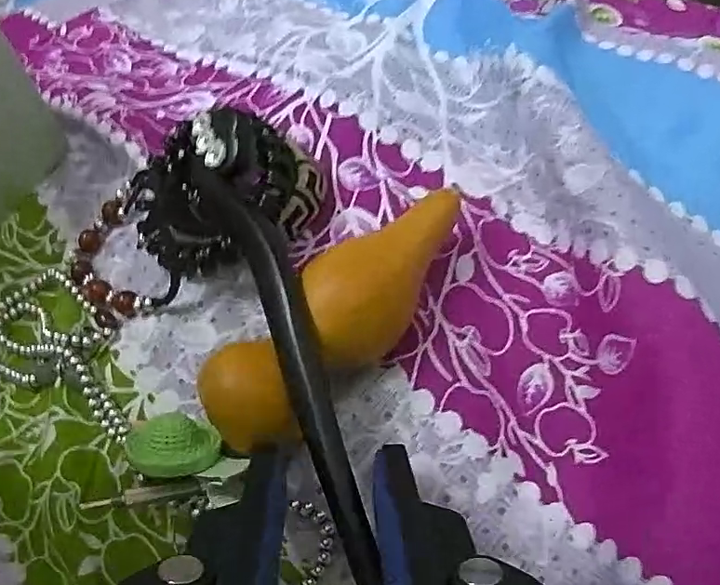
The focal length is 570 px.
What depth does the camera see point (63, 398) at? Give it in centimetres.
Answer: The depth is 14.6cm.
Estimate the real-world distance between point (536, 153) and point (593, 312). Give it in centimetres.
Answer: approx 5.7cm
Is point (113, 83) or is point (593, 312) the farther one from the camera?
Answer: point (113, 83)
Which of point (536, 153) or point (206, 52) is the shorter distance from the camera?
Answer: I'd say point (536, 153).
